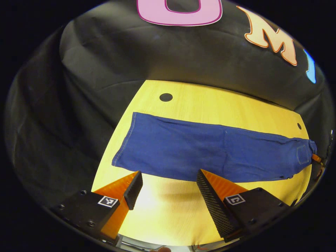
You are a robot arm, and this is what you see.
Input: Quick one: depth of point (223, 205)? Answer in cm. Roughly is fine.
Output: 6 cm
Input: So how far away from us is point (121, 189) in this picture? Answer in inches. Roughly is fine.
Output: 3 in
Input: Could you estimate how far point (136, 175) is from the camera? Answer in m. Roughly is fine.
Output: 0.12 m
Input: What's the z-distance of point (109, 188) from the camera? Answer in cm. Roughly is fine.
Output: 8 cm
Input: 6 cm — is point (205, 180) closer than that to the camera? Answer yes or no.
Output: no
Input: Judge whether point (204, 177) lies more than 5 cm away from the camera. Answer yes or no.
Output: yes
